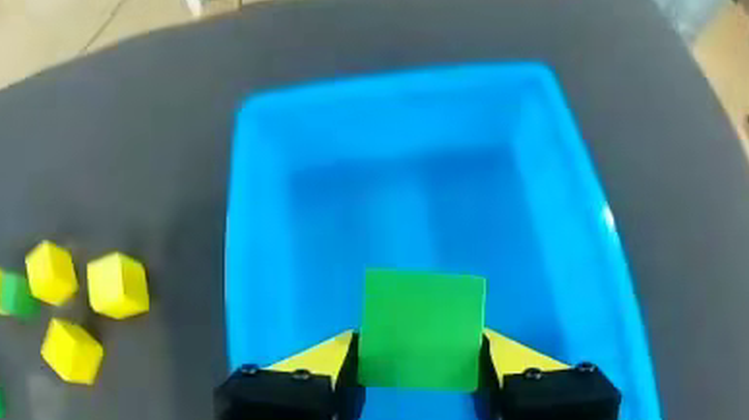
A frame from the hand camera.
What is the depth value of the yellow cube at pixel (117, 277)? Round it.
19 centimeters.
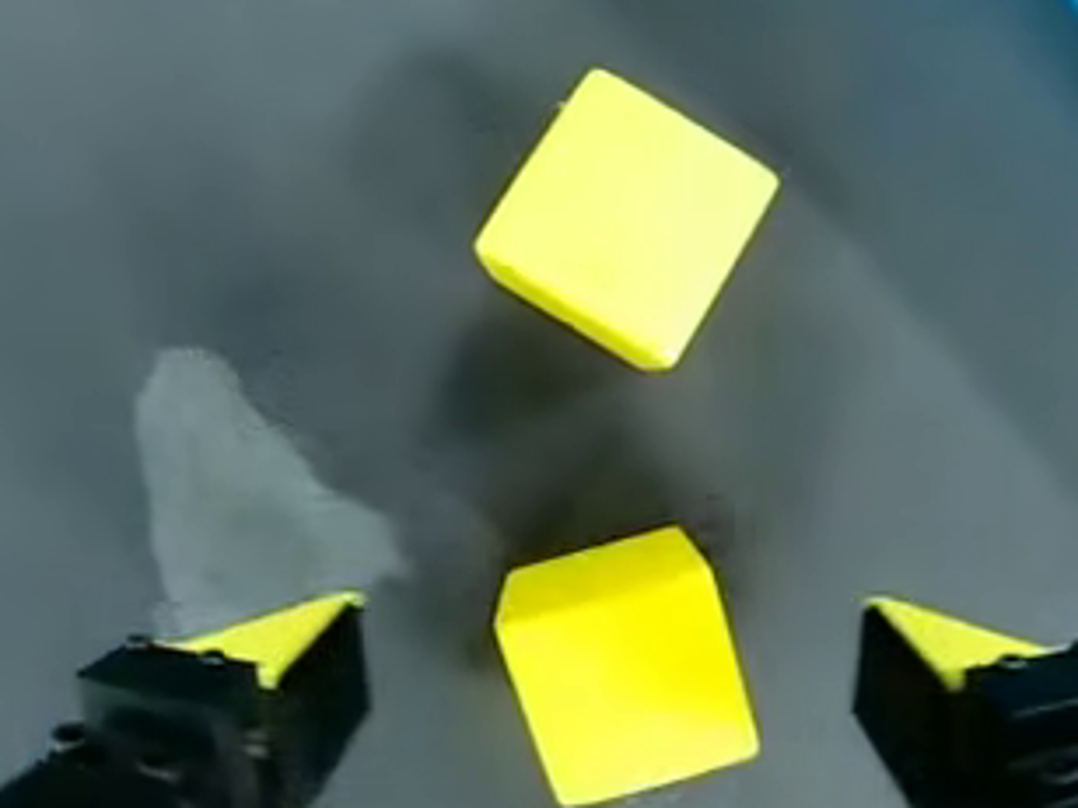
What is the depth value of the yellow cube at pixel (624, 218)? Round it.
9 centimeters.
